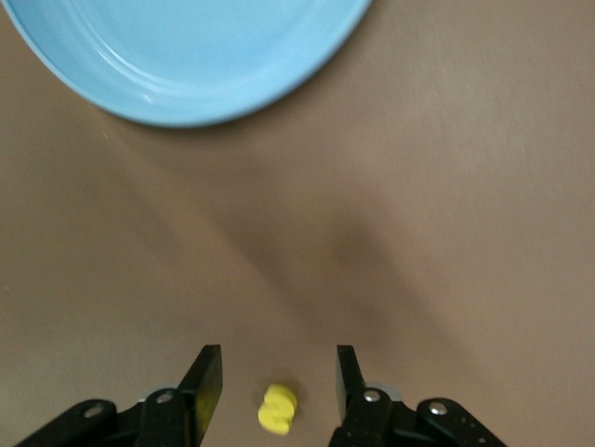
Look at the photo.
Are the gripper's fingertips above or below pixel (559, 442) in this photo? above
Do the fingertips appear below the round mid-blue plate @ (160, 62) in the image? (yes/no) yes
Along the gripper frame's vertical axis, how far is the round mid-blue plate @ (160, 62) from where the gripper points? up by 144 millimetres
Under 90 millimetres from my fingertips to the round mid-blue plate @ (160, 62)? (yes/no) no
